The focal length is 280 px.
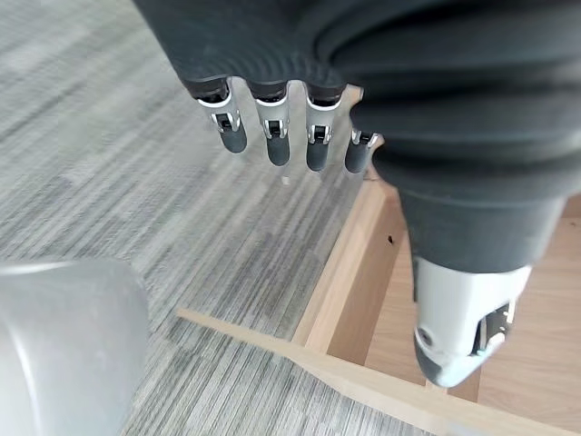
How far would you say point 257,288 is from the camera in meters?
0.81

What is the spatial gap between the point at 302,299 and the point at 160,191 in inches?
21.39

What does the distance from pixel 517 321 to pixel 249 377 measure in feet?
2.69

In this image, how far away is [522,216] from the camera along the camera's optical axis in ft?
0.17

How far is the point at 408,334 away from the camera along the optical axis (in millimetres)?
1031

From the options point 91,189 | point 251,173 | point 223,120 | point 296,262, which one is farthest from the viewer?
point 296,262

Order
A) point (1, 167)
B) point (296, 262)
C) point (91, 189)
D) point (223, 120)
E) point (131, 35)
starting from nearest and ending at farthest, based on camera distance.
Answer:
point (223, 120) → point (1, 167) → point (91, 189) → point (131, 35) → point (296, 262)

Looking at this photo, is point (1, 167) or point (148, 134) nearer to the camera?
point (1, 167)

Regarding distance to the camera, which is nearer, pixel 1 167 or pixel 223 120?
pixel 223 120

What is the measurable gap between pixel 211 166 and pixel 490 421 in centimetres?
71.8

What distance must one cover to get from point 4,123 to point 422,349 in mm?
696

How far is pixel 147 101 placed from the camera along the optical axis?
64.6 centimetres

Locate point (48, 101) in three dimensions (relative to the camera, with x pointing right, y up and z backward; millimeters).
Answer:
(-456, 243, -521)

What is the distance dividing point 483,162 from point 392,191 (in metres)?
1.27

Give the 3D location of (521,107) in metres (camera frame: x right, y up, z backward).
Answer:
(0.035, 0.020, -0.044)

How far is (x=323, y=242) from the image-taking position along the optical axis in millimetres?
1041

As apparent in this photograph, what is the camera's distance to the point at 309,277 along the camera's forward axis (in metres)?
0.97

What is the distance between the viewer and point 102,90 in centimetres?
58.5

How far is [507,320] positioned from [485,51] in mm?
59

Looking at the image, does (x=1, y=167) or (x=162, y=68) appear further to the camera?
(x=162, y=68)

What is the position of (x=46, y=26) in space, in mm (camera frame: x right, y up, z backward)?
(-471, 390, -528)

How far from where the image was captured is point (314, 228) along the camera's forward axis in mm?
1008

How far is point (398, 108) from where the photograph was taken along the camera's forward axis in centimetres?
5.4
